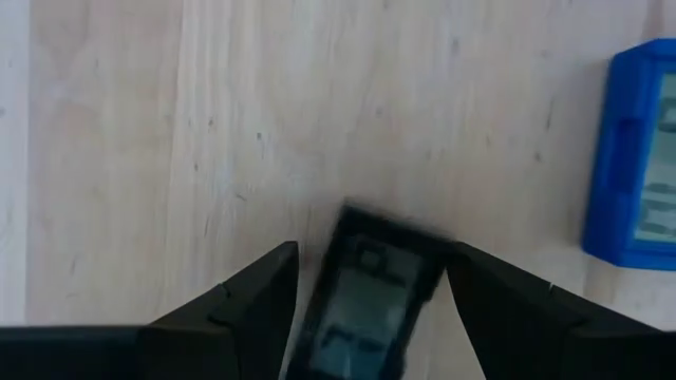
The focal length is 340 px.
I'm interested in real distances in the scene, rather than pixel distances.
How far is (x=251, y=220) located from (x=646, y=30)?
0.139 metres

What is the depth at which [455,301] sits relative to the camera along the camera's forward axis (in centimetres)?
10.0

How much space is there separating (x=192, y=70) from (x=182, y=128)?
0.019 meters

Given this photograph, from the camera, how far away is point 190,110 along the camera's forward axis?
112 mm

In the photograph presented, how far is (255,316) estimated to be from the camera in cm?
6.8

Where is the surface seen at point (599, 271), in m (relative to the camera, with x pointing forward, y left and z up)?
(0.113, -0.086, -0.026)

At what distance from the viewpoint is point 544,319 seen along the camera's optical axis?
0.207ft

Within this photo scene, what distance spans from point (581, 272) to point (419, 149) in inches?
2.69

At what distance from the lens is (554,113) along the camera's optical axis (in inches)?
4.27

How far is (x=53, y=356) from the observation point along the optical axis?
36 millimetres

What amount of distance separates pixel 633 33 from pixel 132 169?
0.548 feet

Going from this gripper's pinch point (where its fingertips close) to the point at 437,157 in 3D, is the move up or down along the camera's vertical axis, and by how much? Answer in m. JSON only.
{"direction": "up", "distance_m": 0.031}

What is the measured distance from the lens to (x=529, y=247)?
0.370 feet

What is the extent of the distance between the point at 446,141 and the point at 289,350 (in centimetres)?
8.7

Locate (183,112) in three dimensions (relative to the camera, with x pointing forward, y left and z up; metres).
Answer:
(0.113, 0.052, 0.027)

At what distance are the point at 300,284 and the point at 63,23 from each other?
11.6cm

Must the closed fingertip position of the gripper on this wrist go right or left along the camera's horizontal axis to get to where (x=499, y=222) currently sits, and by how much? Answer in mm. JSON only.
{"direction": "right", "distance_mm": 42}

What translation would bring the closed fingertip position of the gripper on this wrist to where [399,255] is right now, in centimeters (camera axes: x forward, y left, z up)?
(0.0, -0.9, -0.1)

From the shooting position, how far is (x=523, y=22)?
0.106m

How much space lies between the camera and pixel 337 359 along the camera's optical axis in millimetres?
113

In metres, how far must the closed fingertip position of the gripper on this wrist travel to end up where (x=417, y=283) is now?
0.018

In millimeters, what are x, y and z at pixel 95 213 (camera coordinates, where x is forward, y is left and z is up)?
(117, 84, -7)
